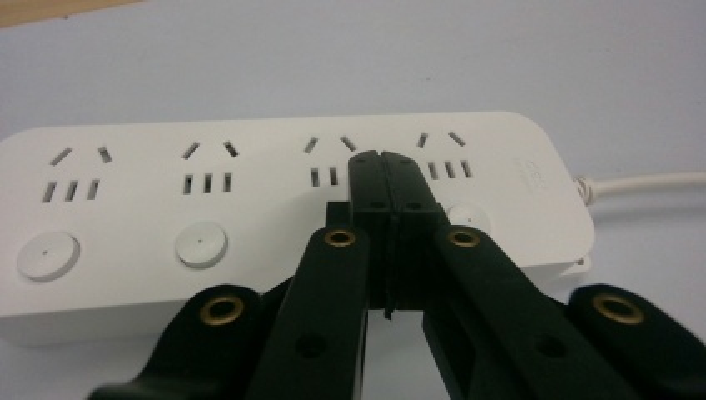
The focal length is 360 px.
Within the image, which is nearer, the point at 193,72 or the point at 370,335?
the point at 370,335

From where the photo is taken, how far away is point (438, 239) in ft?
0.254

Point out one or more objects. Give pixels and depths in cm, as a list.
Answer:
- power strip [250,192]: 11.9 cm

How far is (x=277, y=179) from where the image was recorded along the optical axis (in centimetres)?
12.3

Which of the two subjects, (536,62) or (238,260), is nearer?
(238,260)

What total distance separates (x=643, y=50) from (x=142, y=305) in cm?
31.3

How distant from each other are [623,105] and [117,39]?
0.962 ft

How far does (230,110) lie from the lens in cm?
18.2

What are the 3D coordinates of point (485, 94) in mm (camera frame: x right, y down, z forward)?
(75, -60, 203)

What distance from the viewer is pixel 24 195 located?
0.112m

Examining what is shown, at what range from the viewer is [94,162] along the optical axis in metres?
0.121

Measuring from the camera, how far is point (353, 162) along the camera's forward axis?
0.338 ft

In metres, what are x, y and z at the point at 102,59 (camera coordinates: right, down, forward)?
(-0.137, -0.077, 0.195)

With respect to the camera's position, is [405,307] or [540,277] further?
[540,277]

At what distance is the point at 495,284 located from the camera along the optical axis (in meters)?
0.064

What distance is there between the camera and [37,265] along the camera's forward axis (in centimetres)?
9.9

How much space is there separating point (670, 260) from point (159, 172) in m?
0.208
